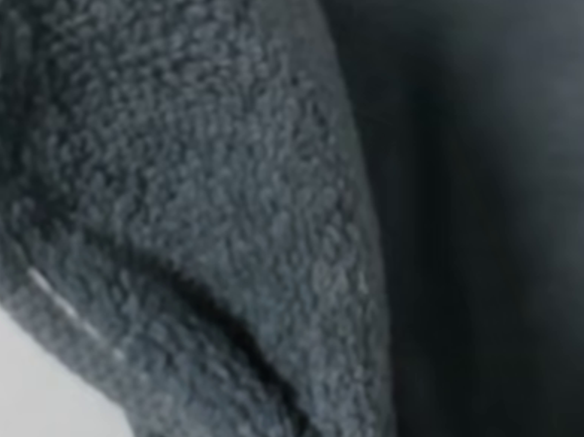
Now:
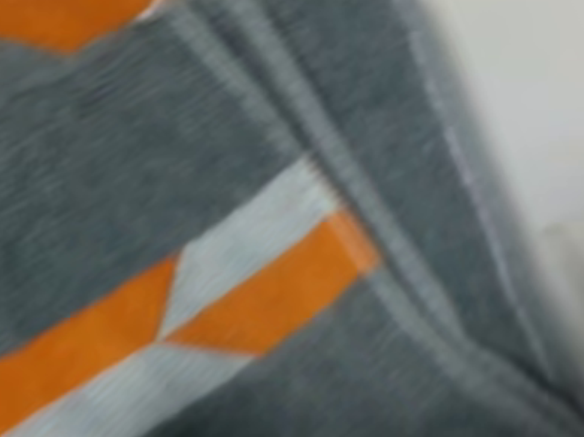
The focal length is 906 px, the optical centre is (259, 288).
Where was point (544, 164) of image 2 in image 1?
out of view
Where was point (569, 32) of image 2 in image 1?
out of view
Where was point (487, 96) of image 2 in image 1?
out of view
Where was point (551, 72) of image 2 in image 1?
out of view
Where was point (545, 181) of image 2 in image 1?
out of view
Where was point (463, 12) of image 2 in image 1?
out of view
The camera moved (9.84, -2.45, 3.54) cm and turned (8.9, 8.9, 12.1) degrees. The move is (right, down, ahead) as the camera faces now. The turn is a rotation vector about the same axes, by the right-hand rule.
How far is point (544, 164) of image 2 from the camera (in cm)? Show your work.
In image 1: out of view, so can't triangulate
Estimated depth ~ 21.1 cm
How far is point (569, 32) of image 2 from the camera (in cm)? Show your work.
In image 1: out of view, so can't triangulate
Estimated depth ~ 21.5 cm
